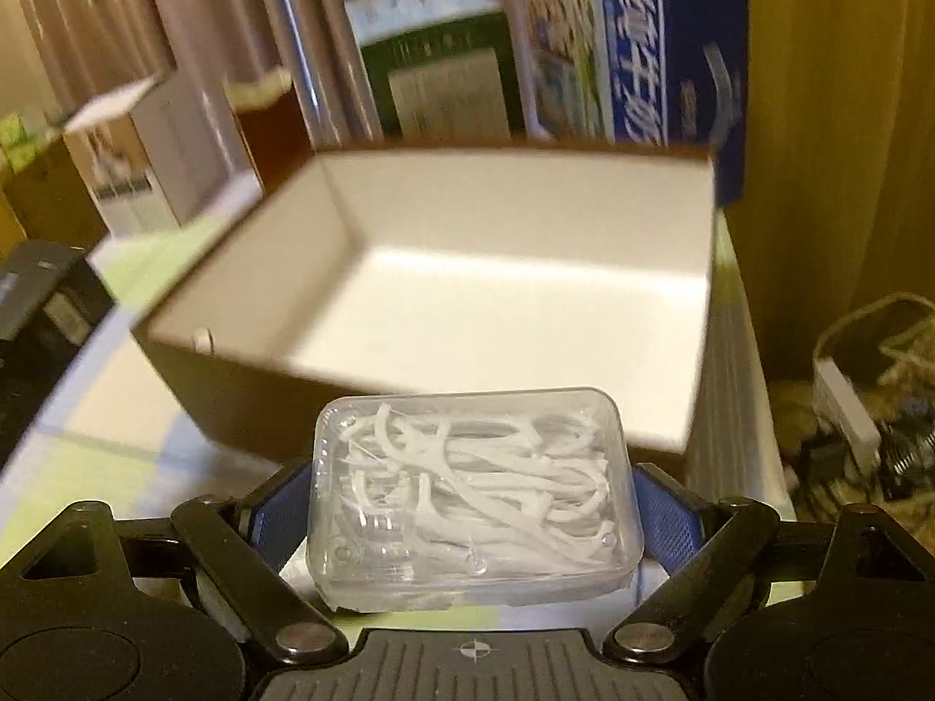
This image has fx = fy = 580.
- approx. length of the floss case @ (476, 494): 0.072 m
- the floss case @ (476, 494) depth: 0.124 m
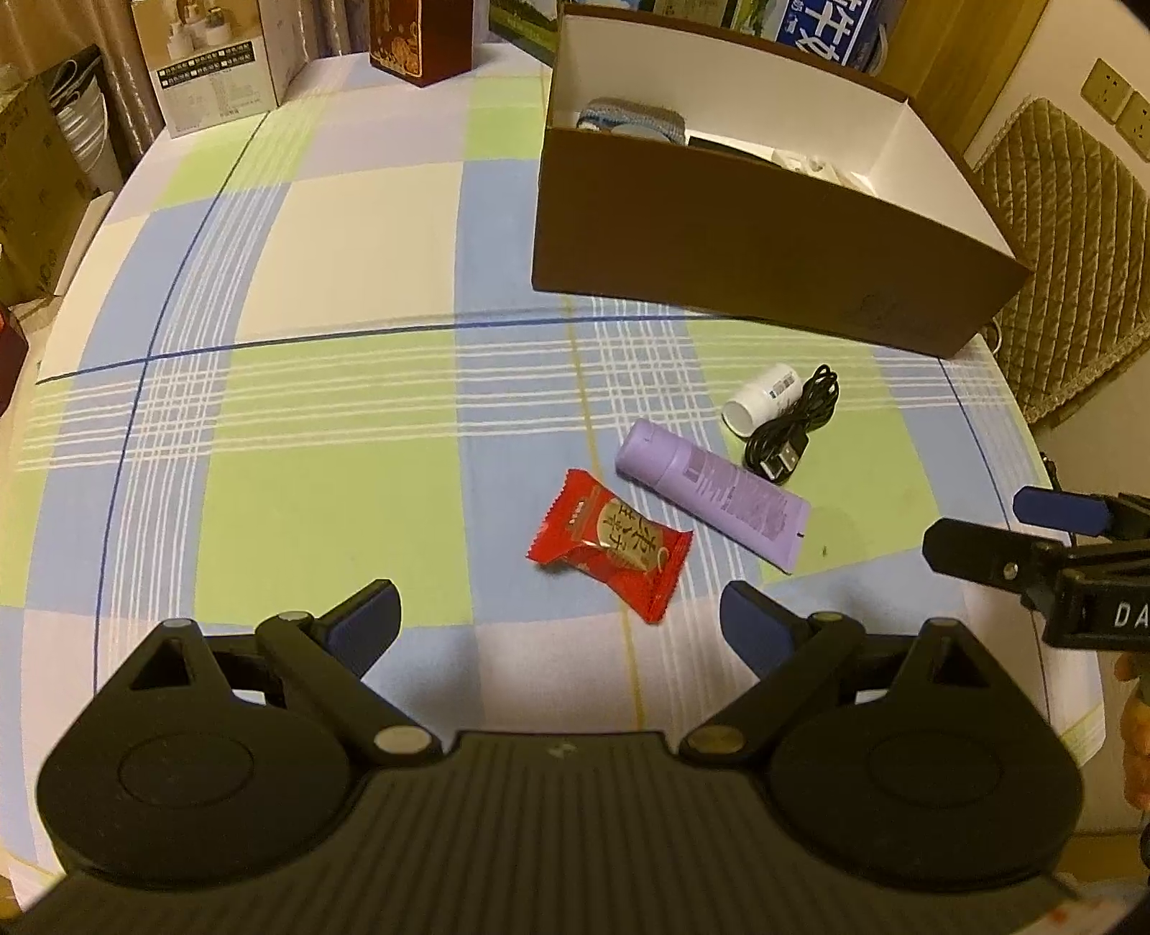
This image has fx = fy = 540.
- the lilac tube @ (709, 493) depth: 0.254 m
